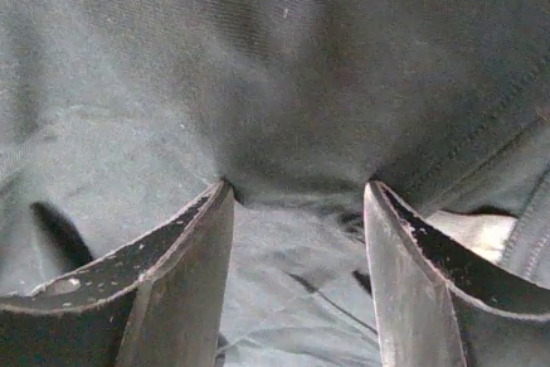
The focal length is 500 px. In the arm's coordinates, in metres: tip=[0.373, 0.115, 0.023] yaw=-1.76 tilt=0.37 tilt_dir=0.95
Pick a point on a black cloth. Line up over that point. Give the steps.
Black cloth: at (298, 32)
Where the gripper would land: (306, 174)
Gap right in the picture ≈ -0.003 m
Gap up in the picture ≈ 0.049 m
Picture right, in the arm's axes = (cos(yaw), sin(yaw)) = (cos(-1.76), sin(-1.76)) = (-0.188, -0.982)
Picture up, in the arm's axes = (-sin(yaw), cos(yaw)) = (0.982, -0.188)
Move = gap right * picture right + gap up * picture up = -0.003 * (-0.188, -0.982) + 0.049 * (0.982, -0.188) = (0.049, -0.006) m
New position = tip + move = (0.373, 0.115) + (0.049, -0.006) = (0.422, 0.109) m
Distance to move = sqrt(0.049^2 + (-0.006)^2) = 0.049 m
Lined up already (within 0.02 m)? 0.049 >= 0.02, so no
